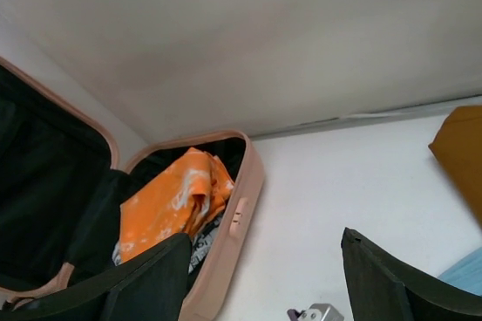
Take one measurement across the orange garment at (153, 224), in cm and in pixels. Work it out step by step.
Actual span ~ 32.9 cm
Edges: (113, 258), (224, 167)
Span in the image = sqrt((224 - 113)**2 + (258 - 167)**2) = 144 px
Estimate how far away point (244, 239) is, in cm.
70.0
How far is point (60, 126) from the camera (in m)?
0.774
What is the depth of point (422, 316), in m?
0.068
